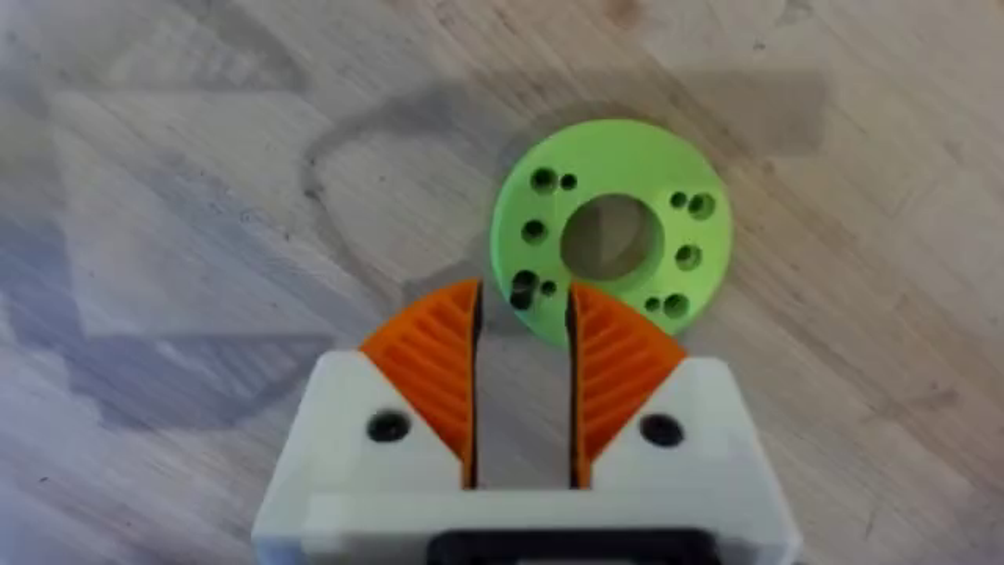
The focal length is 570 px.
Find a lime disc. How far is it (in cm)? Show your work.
Position in the image: (618, 157)
Endpoints: (490, 239), (731, 219)
Apparent size = √((731 − 490)² + (239 − 219)²) = 242 px
Actual size ≈ 8.6 cm
Distance = focal length × actual size ÷ apparent size = 570 × 8.6 ÷ 242 = 20.3 cm
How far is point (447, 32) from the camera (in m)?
0.207
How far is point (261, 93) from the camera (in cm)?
21.2
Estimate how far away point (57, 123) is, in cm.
21.4
